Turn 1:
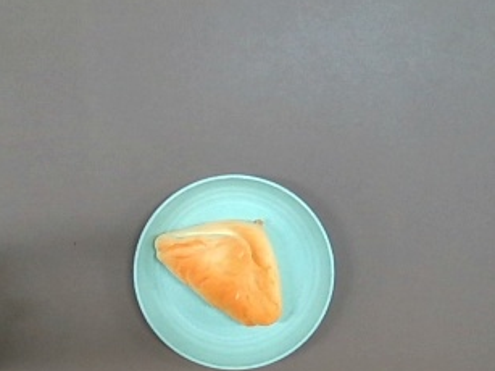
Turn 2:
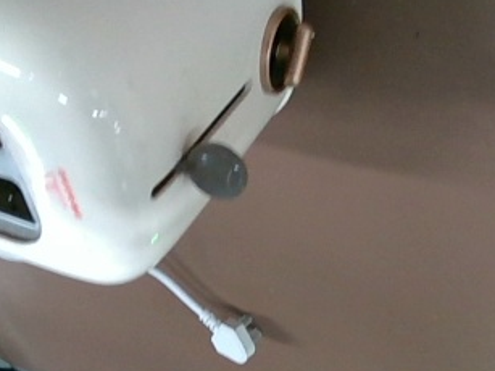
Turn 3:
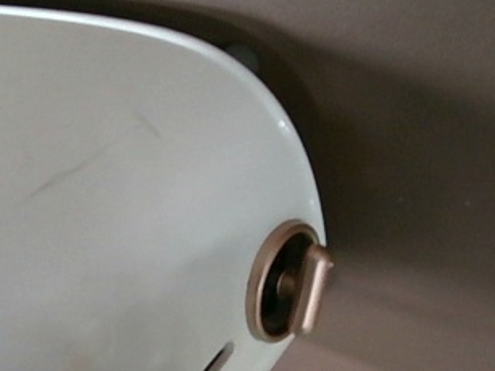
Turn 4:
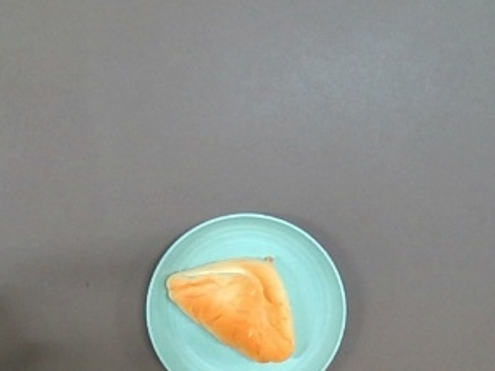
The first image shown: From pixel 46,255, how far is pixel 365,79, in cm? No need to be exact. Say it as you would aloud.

thirty-seven centimetres

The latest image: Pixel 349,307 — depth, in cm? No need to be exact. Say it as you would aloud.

sixty-four centimetres

